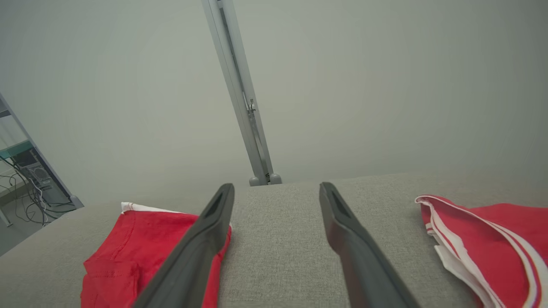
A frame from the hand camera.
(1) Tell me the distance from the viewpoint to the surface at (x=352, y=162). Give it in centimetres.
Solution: Around 64 cm.
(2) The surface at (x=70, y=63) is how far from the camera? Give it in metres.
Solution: Around 0.66 m.
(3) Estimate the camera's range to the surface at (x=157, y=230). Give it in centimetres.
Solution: Around 28 cm.
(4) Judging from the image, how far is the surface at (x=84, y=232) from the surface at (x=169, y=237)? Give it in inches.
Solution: Around 12 in.
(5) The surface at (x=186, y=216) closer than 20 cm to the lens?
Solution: No.
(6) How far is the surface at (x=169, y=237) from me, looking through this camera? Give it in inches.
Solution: Around 11 in.
